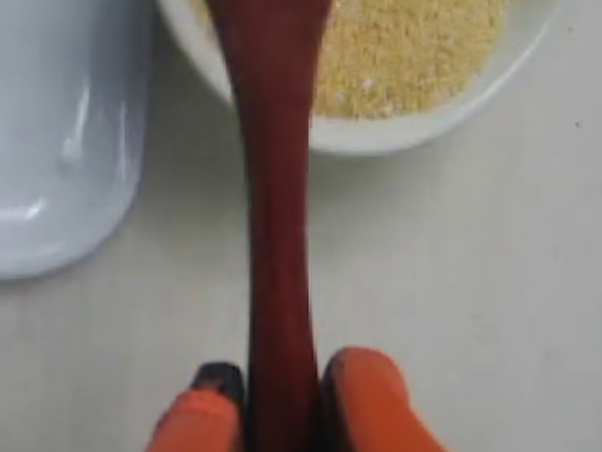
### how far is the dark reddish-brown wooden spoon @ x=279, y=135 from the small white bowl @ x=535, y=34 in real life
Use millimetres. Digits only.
154

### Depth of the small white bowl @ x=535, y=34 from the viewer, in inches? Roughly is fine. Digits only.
9

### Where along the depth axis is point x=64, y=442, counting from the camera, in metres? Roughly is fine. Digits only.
0.26

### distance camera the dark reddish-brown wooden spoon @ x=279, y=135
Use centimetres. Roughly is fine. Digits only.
10

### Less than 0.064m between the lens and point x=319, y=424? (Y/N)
N.

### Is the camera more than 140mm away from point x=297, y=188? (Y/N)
N.

